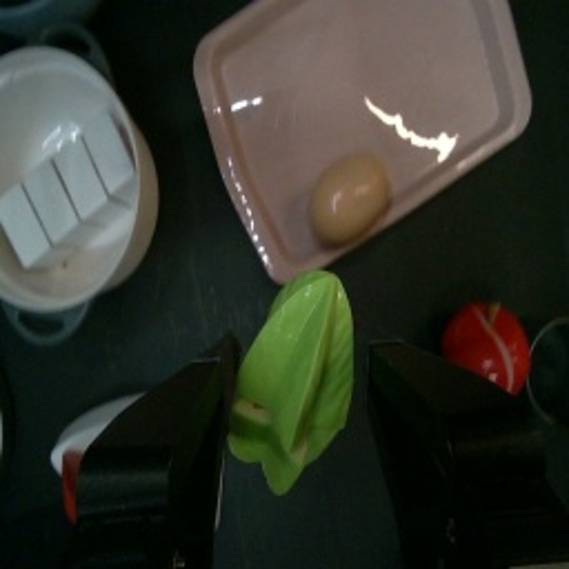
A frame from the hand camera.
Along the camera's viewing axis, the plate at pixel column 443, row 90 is 29 cm out.
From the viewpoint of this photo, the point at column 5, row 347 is 29 cm away.
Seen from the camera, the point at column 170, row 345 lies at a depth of 29 cm.
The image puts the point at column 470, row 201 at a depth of 29 cm.
